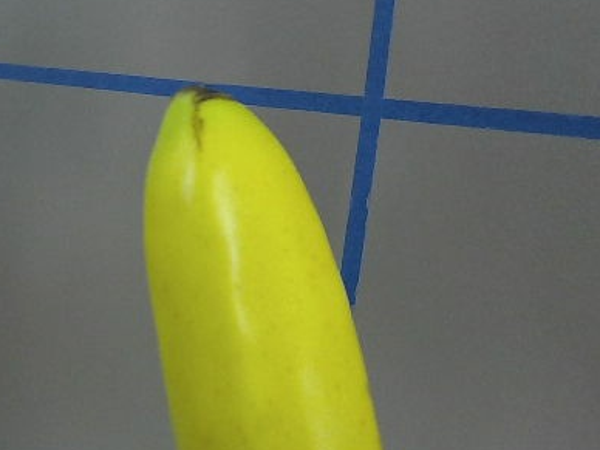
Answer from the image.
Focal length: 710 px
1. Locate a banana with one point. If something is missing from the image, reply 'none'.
(263,375)
